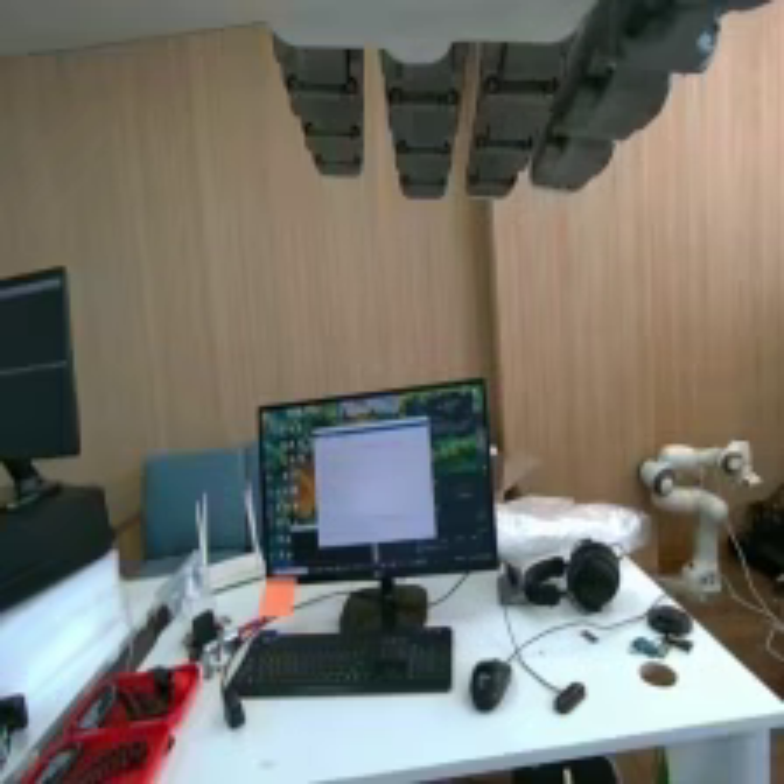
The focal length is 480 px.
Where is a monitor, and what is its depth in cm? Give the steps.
Pixel: (379, 484)
Opposite edges: (262, 497), (489, 482)
Size in pixels = √((489 − 262)² + (497 − 482)²) = 227 px
Real size ≈ 53.5 cm
Distance from the camera = focal length × real size ÷ size in pixels = 480 × 53.5 ÷ 227 = 113.1 cm
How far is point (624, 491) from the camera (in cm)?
269.0
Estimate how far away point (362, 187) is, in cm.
280.6
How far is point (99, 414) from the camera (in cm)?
286.8
